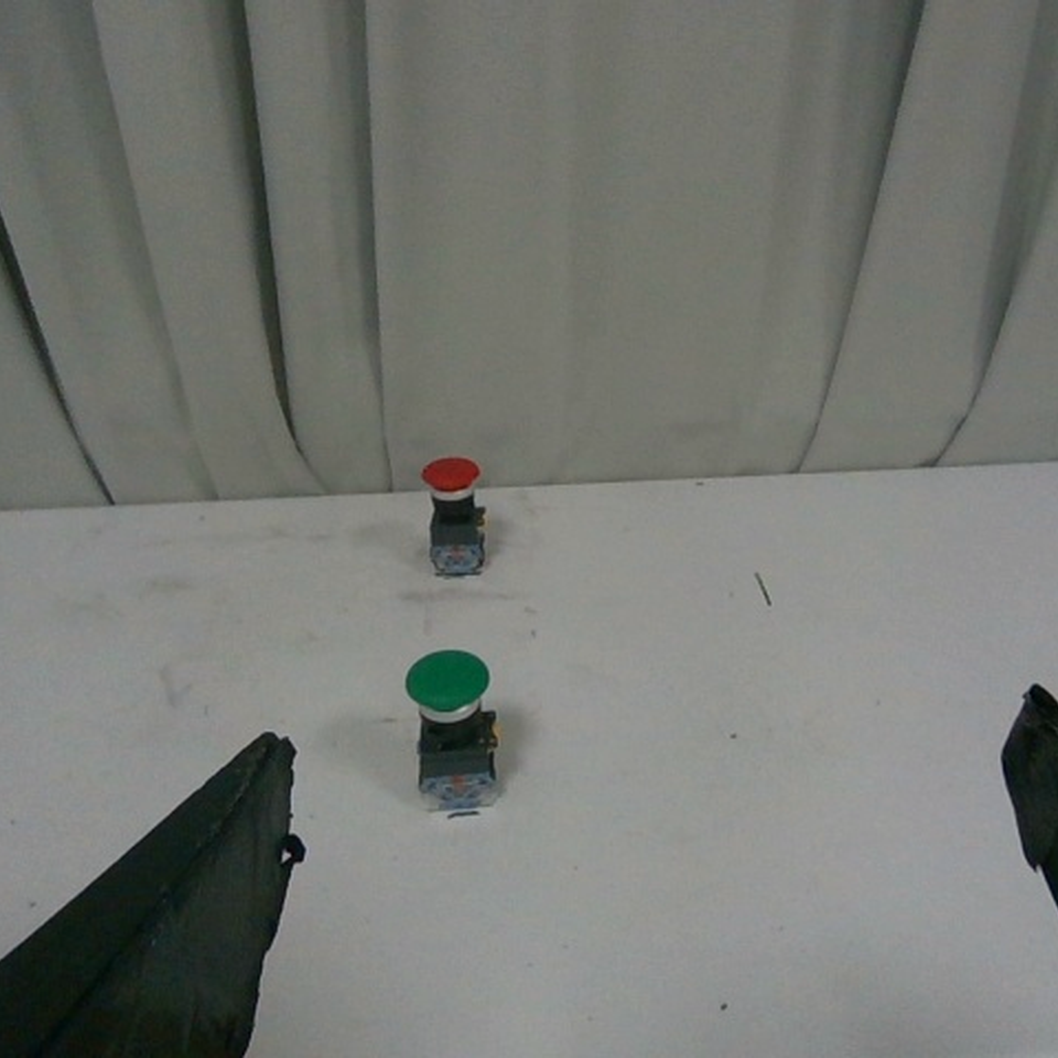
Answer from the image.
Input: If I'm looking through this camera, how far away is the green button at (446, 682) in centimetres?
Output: Approximately 40.2 cm.
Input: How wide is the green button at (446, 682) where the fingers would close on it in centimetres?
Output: Approximately 3.7 cm.
